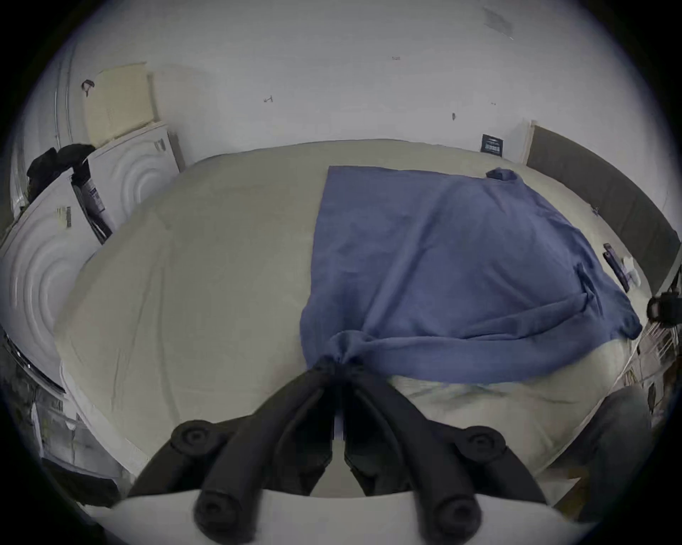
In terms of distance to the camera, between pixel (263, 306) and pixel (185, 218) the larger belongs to pixel (185, 218).
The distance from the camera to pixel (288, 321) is 177 millimeters.
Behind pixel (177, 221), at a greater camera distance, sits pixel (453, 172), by 129 millimeters.
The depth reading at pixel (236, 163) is 621 millimeters.
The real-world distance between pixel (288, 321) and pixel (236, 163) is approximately 727 millimeters.
